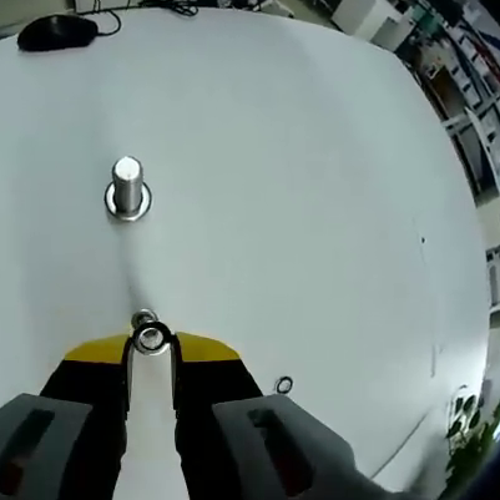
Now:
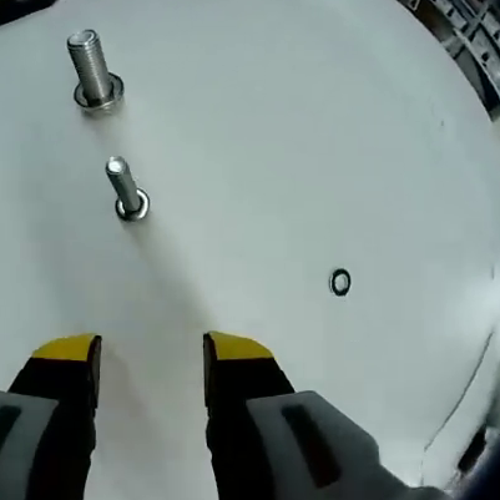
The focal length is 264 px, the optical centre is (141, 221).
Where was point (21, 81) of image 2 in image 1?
[51, 145]
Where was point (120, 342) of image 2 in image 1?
hidden
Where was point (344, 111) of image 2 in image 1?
[334, 241]
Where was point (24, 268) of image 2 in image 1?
[43, 341]
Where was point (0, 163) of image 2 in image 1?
[25, 238]
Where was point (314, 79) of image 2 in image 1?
[319, 205]
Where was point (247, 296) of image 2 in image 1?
hidden
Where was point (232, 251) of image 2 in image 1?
hidden
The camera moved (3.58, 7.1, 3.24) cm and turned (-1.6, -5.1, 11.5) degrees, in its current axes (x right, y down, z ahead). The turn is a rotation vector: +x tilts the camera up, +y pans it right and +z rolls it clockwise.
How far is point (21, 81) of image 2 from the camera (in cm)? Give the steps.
Match in image 1: (51, 145)
Lens distortion: too large to triangulate
Depth by eye ≈ 20.8 cm
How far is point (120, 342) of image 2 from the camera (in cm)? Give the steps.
Match in image 1: hidden, so can't triangulate
Depth by eye ≈ 14.2 cm
